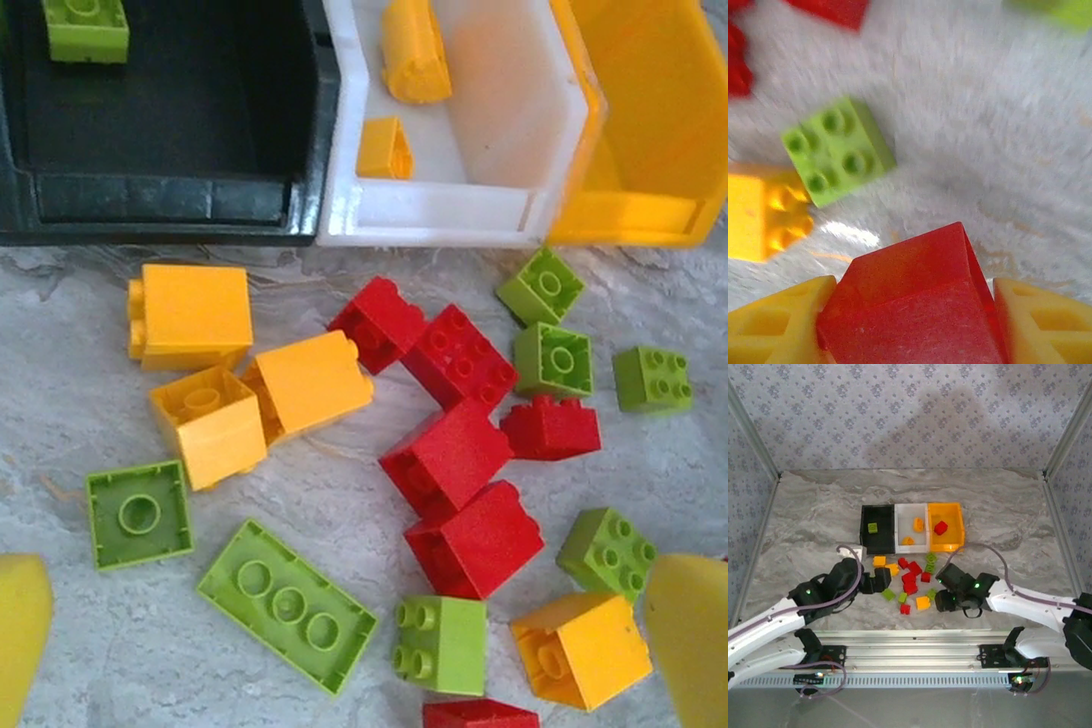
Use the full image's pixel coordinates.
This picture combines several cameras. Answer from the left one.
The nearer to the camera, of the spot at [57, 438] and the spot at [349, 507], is the spot at [57, 438].
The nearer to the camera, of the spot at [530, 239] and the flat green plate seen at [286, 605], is the flat green plate seen at [286, 605].
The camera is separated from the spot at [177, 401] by 23 centimeters.
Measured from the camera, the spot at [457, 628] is 22 centimeters away.
